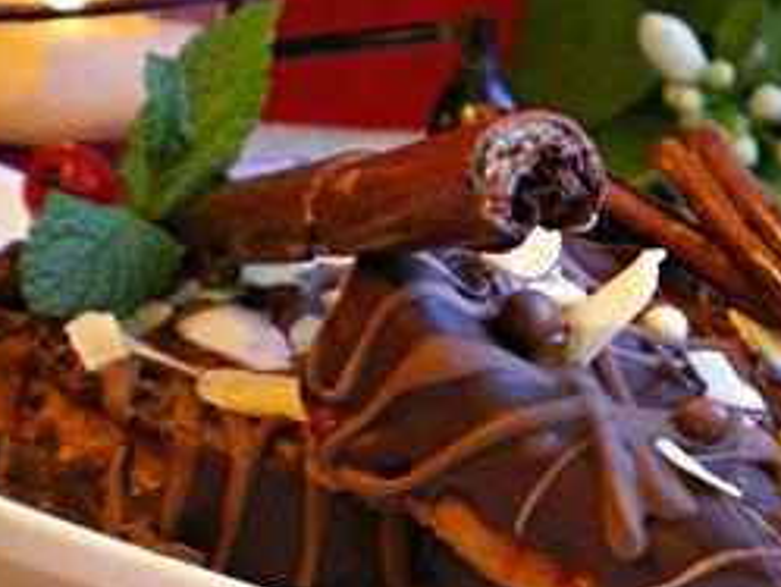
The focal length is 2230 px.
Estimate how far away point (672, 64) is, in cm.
41.9
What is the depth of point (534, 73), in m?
0.445
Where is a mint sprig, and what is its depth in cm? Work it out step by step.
Position in the image: (155, 174)
Endpoints: (48, 318), (277, 1)
Apparent size = sqrt((277 - 48)^2 + (318 - 1)^2) = 391 px
Actual size: about 5.0 cm
Depth = focal length * actual size / apparent size = 2230 * 5.0 / 391 = 28.5 cm
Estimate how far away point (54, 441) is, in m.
0.264
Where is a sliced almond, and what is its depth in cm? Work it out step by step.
Position in the image: (613, 306)
Endpoints: (566, 356), (663, 249)
Apparent size = sqrt((663 - 566)^2 + (356 - 249)^2) = 144 px
Actual size: about 1.6 cm
Depth = focal length * actual size / apparent size = 2230 * 1.6 / 144 = 24.8 cm
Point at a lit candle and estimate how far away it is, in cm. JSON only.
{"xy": [54, 64], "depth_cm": 36.1}
